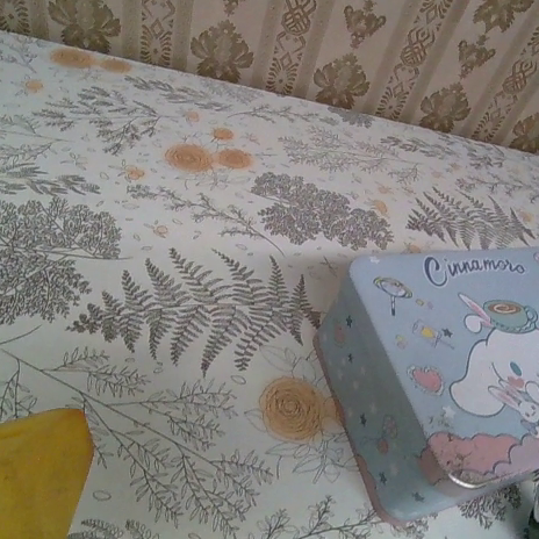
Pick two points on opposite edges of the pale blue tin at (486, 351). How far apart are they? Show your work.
Actual span ≈ 13.2 cm
Edges: (450, 251), (532, 475)
Span in the image = √((532 - 450)² + (475 - 251)²) = 239 px
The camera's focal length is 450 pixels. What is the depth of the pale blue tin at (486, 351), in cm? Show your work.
Distance = focal length × actual span / span in the image = 450 × 13.2 / 239 = 24.9 cm
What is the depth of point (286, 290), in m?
0.327
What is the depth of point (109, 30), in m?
0.474
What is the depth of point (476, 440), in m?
0.201
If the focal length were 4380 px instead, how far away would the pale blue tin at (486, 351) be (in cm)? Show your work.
Distance = focal length × actual span / span in the image = 4380 × 13.2 / 239 = 241.9 cm
